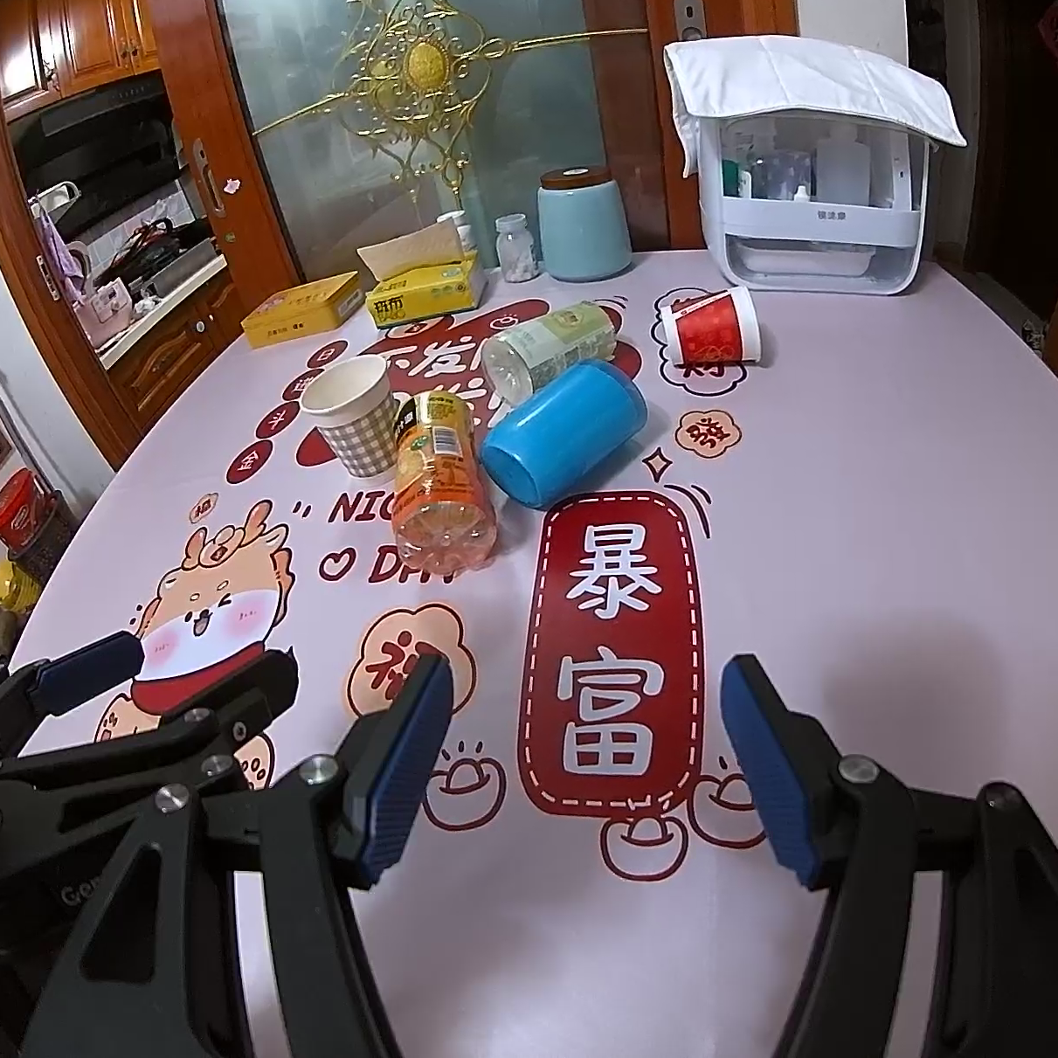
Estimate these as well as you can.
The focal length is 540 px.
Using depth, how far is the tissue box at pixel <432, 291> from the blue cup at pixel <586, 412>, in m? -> 0.360 metres.
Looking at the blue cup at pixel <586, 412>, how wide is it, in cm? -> 6.2 centimetres.
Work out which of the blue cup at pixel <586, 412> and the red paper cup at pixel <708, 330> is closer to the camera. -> The blue cup.
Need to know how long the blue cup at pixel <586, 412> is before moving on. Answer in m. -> 0.113 metres.
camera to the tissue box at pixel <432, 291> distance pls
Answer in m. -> 0.574 metres.
